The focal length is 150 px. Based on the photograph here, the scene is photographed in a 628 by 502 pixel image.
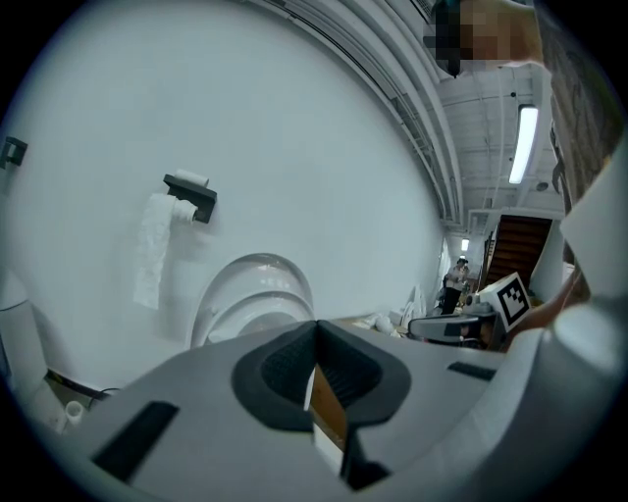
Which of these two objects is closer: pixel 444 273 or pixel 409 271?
pixel 409 271

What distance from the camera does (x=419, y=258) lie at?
5.820ft

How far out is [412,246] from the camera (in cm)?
155.0

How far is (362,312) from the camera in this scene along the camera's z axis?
1.055 metres

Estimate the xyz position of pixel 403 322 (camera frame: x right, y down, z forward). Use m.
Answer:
(0.740, 0.589, 1.037)

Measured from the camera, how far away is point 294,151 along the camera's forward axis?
0.613 m

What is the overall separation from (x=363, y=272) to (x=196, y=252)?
951 millimetres

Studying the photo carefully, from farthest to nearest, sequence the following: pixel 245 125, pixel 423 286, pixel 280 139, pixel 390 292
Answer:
pixel 423 286 > pixel 390 292 > pixel 280 139 > pixel 245 125

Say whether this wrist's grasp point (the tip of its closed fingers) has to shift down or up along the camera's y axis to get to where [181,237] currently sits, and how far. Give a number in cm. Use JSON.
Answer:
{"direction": "up", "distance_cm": 9.7}

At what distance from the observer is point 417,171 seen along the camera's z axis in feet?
5.169

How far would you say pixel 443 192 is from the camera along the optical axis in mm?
1915

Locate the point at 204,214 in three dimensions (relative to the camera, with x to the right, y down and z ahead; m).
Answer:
(-0.332, -0.111, 0.387)

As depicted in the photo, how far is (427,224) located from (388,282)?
142.3 centimetres

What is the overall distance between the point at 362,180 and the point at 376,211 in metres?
0.252

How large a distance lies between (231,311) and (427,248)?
103.38 inches

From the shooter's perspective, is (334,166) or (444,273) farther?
(444,273)

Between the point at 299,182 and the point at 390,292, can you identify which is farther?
the point at 390,292

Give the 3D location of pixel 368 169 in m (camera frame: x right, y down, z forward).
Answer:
(0.388, -0.577, 0.937)

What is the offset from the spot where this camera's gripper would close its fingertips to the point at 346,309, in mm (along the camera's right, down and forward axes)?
(214, 339, 825)

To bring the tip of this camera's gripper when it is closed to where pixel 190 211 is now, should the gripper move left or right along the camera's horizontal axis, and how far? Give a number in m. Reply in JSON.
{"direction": "left", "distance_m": 0.355}

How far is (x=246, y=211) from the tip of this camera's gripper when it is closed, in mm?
539

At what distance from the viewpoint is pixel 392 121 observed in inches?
45.62

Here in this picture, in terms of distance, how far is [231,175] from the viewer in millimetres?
479

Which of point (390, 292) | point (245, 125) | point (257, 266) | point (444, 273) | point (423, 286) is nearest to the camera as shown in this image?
point (257, 266)

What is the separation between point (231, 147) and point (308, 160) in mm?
358

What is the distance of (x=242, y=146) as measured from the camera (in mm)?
484

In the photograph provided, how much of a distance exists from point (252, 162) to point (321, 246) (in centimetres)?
49.9
